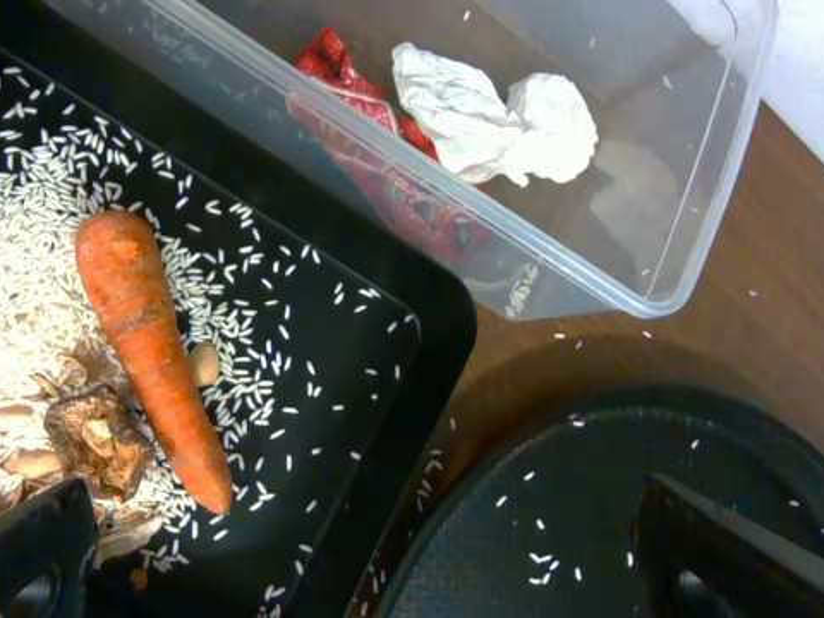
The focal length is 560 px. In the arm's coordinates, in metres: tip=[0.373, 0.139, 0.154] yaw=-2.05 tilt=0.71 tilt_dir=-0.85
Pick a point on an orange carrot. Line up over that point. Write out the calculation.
Orange carrot: pixel (121, 268)
Going straight down, the gripper lands at: (256, 455)
Gap right in the image ≈ -0.058 m
Gap up in the image ≈ 0.071 m
Image right, in the arm's axes = (cos(yaw), sin(yaw)) = (cos(-2.05), sin(-2.05)) = (-0.461, -0.887)
Image up, in the arm's axes = (-sin(yaw), cos(yaw)) = (0.887, -0.461)
Move = gap right × image right + gap up × image up = -0.058 × (-0.461, -0.887) + 0.071 × (0.887, -0.461) = (0.090, 0.019) m
New position = tip + move = (0.373, 0.139) + (0.090, 0.019) = (0.463, 0.158) m
Length of the move = √(0.090² + 0.019²) = 0.092 m
Lined up to begin with (within 0.02 m)? 0.092 ≥ 0.02, so no
